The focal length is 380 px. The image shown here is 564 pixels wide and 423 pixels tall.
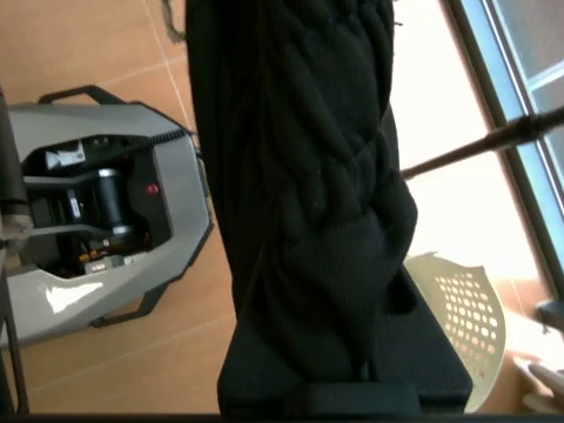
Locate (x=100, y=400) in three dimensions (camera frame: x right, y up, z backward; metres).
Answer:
(-0.490, -0.511, -1.035)

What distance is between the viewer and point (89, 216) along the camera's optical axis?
91.1 cm

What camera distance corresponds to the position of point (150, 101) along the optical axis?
3.802 feet

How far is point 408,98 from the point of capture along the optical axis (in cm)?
127.2

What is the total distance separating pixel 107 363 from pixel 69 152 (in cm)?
56.7

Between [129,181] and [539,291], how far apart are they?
1.350 meters

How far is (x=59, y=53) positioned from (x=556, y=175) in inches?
63.38

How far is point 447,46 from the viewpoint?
1276 mm

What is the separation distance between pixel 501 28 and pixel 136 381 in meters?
1.556

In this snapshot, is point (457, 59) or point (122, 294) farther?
point (457, 59)

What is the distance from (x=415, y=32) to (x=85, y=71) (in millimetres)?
1060

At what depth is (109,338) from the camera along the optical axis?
103.7cm

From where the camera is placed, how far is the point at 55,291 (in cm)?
82.3

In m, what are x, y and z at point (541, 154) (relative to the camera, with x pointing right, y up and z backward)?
(0.858, 0.188, -1.232)

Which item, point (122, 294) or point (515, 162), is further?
point (515, 162)

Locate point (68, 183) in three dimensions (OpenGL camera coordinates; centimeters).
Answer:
(-47.5, 6.2, -86.1)

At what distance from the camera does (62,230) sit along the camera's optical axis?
787 millimetres

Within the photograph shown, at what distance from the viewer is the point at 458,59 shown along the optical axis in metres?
1.278

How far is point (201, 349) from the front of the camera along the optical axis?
1.051m

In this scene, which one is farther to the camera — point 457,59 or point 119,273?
point 457,59

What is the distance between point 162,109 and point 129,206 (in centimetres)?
36.7
